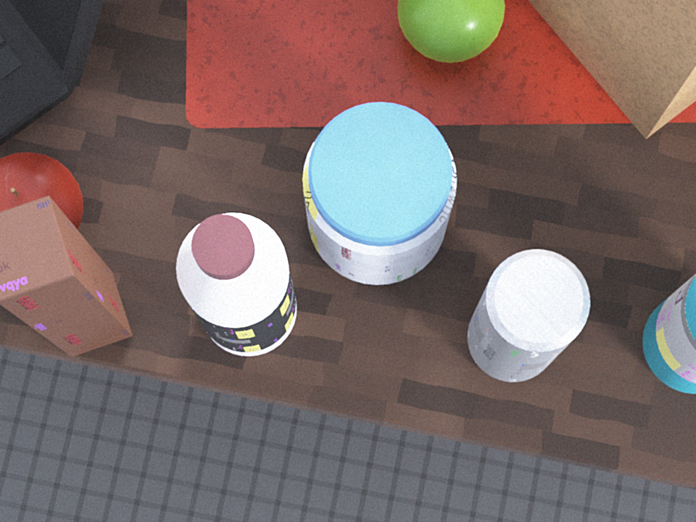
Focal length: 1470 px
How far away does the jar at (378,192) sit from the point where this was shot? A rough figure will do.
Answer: 78 centimetres
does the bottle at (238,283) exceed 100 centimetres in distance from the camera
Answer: No
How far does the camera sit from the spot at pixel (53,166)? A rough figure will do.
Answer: 85 centimetres
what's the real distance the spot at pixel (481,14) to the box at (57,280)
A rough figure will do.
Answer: 31 centimetres
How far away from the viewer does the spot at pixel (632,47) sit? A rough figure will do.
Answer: 82 centimetres
